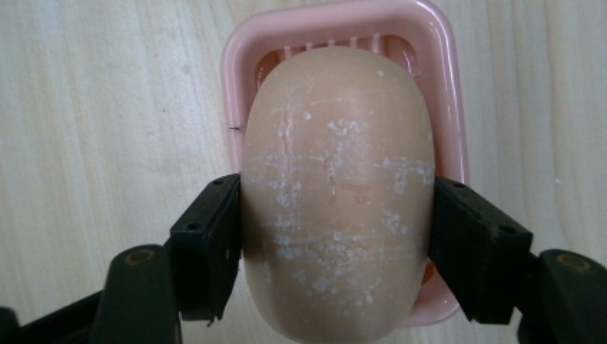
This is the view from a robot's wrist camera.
1. What's the camera depth reading for pixel x=471, y=56 (inches)? Format: JSON
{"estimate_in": 5.5}
2. What's the camera depth reading for pixel x=405, y=277 (inches)? Format: JSON
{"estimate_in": 3.1}
3. What's the camera depth reading for pixel x=254, y=88 (inches)? Format: JSON
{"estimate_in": 4.5}
4. What's the camera depth reading for pixel x=275, y=116 (inches)? Format: JSON
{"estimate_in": 3.1}
5. What's the camera depth reading for pixel x=191, y=192 (inches)? Format: JSON
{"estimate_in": 5.9}
6. What's the camera depth reading for pixel x=199, y=295 (inches)? Format: JSON
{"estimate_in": 2.7}
7. What's the z-distance of pixel x=454, y=274 from the camera (inches)? Format: JSON
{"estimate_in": 3.1}
